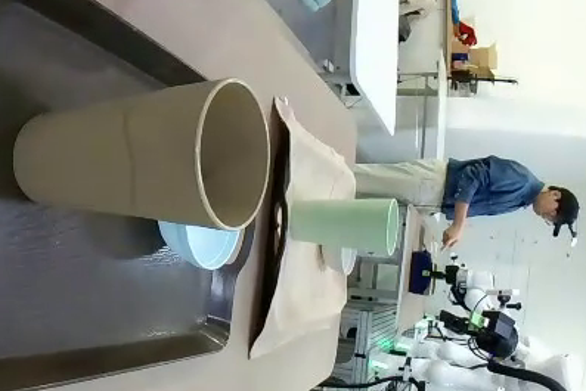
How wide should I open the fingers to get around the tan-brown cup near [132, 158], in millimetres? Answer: About 71mm.
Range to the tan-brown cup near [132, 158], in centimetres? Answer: About 27.7cm.
